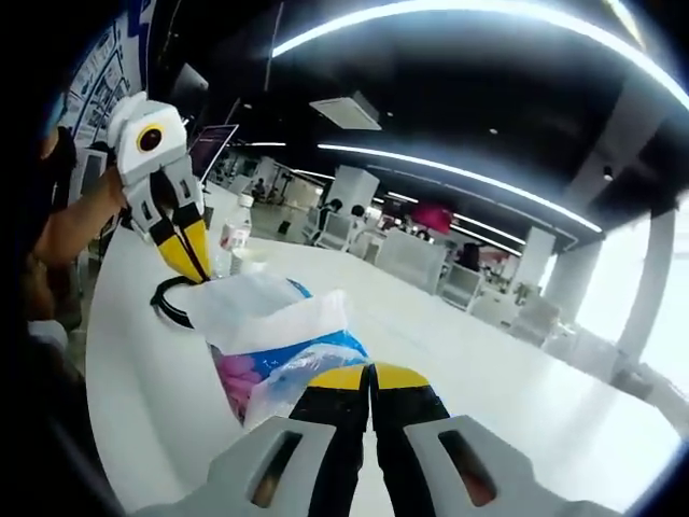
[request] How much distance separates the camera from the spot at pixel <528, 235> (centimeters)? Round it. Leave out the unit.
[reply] 453
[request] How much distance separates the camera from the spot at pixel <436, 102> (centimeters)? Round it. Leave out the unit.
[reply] 230
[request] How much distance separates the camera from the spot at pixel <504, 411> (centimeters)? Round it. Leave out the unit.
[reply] 30
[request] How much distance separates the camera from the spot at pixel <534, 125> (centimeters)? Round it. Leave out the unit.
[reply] 173
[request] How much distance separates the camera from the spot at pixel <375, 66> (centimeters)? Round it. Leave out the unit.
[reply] 198
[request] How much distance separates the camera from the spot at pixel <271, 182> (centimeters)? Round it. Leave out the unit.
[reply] 502
